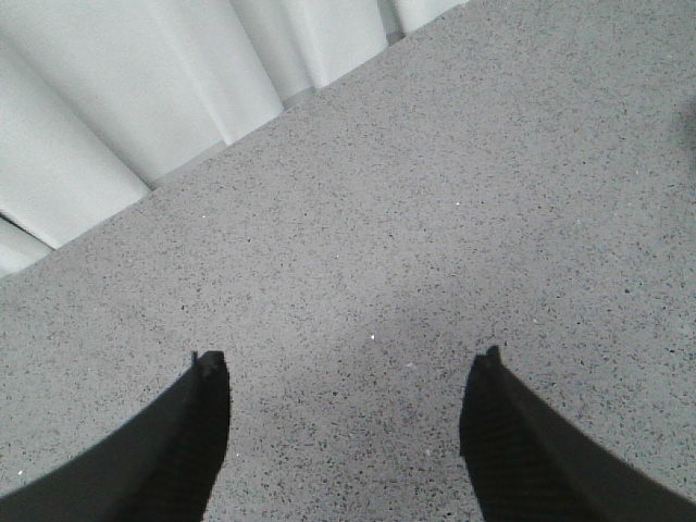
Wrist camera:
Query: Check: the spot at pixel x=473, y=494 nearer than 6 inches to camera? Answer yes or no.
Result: No
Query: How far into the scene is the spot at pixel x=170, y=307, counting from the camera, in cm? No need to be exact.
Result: 47 centimetres
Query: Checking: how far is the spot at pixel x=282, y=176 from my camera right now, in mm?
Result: 515 millimetres
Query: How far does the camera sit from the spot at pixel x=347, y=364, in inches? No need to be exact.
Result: 16 inches
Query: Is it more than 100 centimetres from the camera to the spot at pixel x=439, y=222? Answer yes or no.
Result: No
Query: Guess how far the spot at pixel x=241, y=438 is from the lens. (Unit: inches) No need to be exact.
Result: 16 inches
